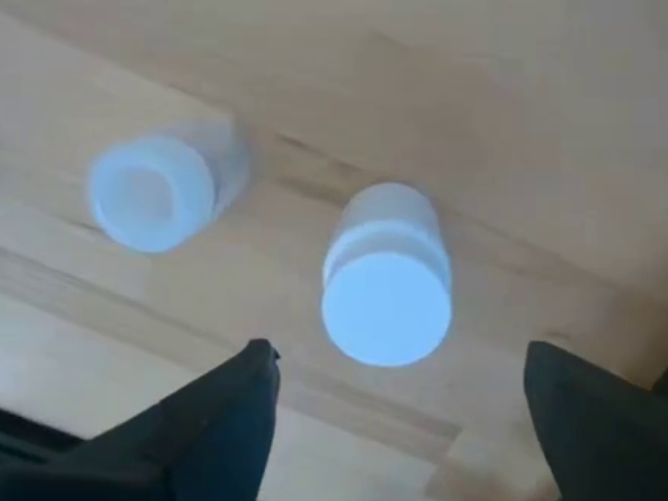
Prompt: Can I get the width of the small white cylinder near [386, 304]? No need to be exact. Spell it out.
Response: three centimetres

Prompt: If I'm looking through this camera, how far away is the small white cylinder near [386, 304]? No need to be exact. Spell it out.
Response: thirteen centimetres

